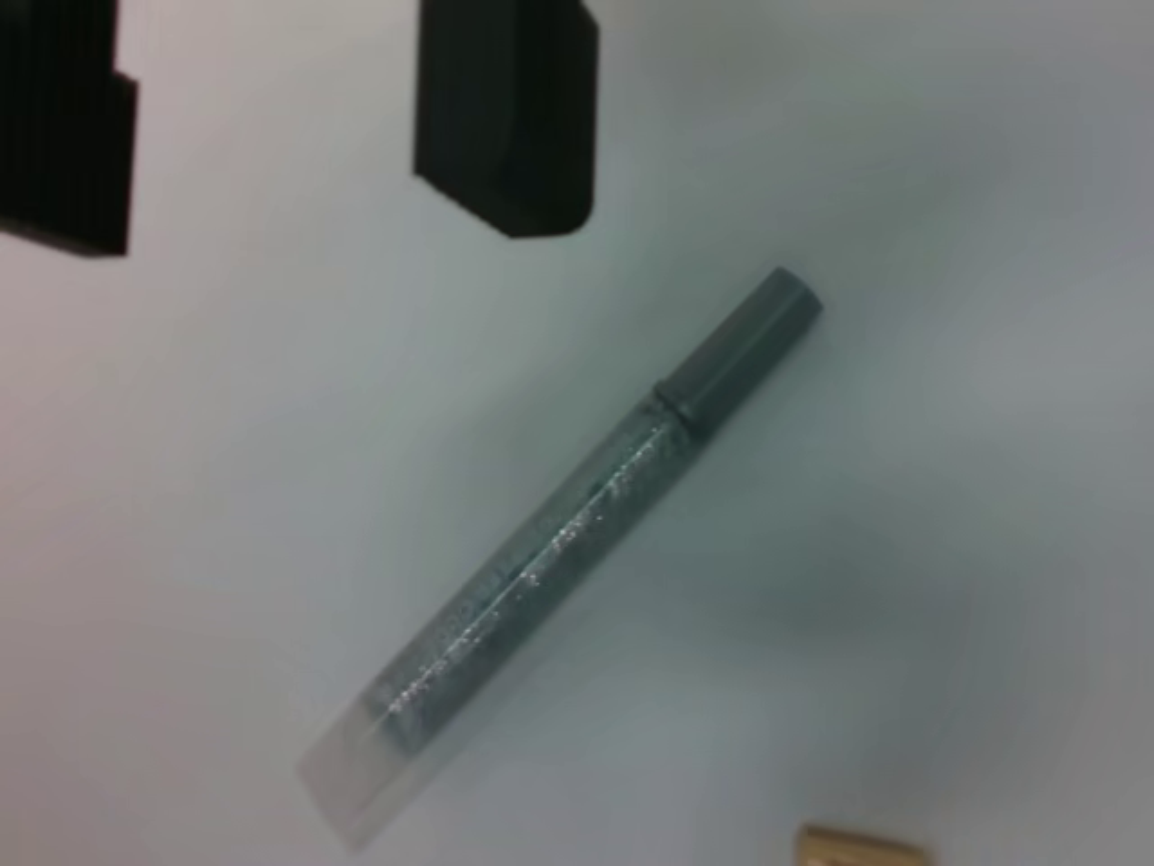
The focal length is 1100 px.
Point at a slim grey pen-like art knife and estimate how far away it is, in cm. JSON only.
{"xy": [577, 560], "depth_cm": 19.8}
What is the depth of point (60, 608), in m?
0.227
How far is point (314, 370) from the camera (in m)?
0.222
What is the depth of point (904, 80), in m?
0.205
